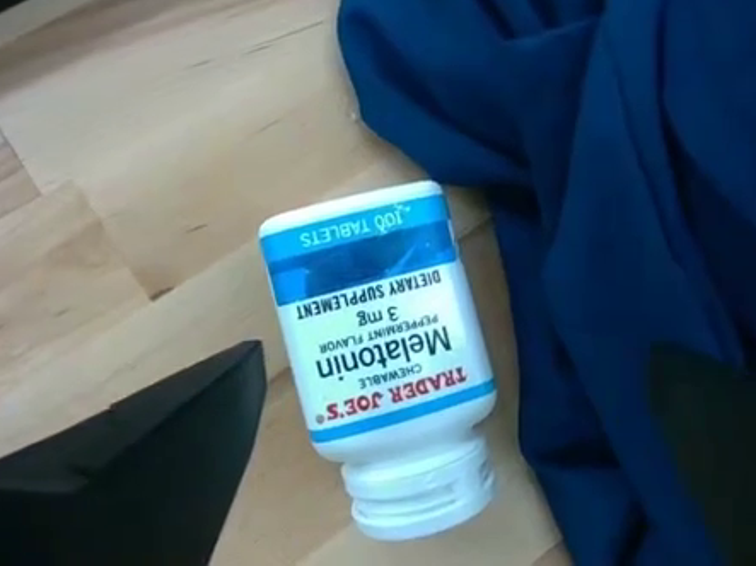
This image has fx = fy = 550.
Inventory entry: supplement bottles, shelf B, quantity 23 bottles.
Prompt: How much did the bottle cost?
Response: Can't tell from the photo.

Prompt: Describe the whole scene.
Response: A white Trader Joe's melatonin bottle lies on a light wooden surface, with its label upside down in the view. A bunched dark blue cloth is on the right. Dark gripper fingers reach in from the lower left and right edges.

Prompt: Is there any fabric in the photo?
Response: Yes, there is some blue fabric on the right side.

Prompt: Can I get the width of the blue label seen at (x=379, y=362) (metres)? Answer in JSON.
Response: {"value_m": 0.044}

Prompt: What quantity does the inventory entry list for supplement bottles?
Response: 23 bottles

